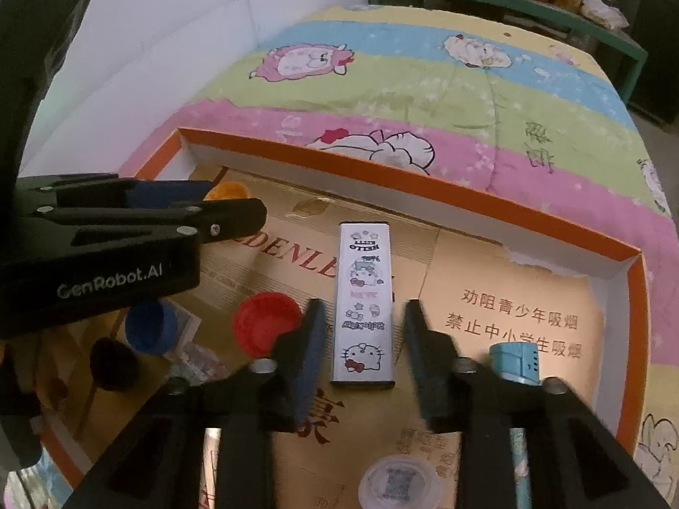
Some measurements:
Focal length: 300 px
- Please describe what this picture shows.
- A black gripper is positioned over a shallow orange-edged box holding a white Hello Kitty item, coloured round caps and other small objects, all resting on a colourful striped fabric with cartoon prints.
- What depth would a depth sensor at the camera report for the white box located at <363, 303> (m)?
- 0.121 metres
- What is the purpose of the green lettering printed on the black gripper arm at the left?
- The lettering on the gripper arm is white, not green, and it reads "GenRobot.AI".
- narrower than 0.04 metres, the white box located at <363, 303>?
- yes
